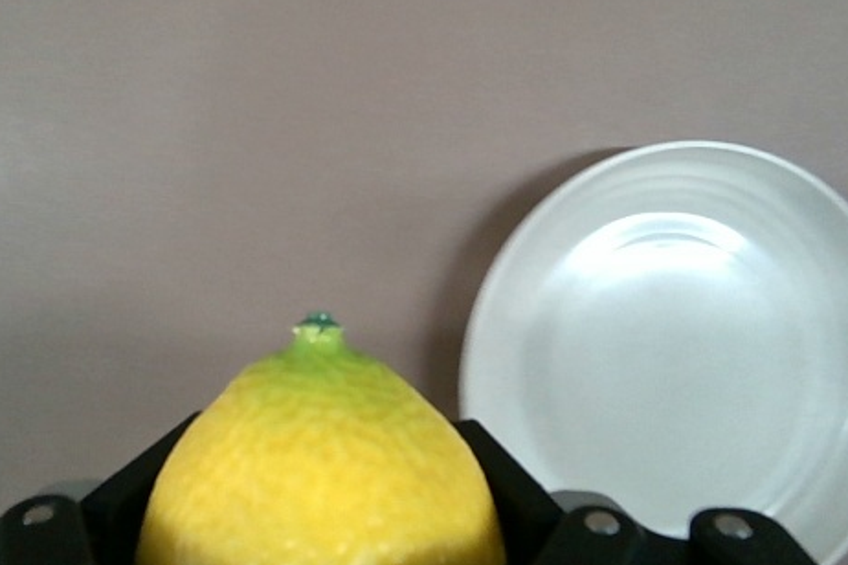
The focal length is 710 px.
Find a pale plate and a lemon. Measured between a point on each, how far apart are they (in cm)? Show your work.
Pale plate: pixel (692, 336), depth: about 30.7 cm
Lemon: pixel (322, 494), depth: about 10.3 cm
Offset in the image plane: about 14.5 cm
Depth offset = 30.7 - 10.3 = 20.4 cm
Distance = sqrt(offset in the image plane^2 + depth offset^2) = sqrt(14.5^2 + 20.4^2) = 25.0 cm
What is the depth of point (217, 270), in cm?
28.9
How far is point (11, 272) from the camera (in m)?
0.28
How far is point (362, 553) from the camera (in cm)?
10.0
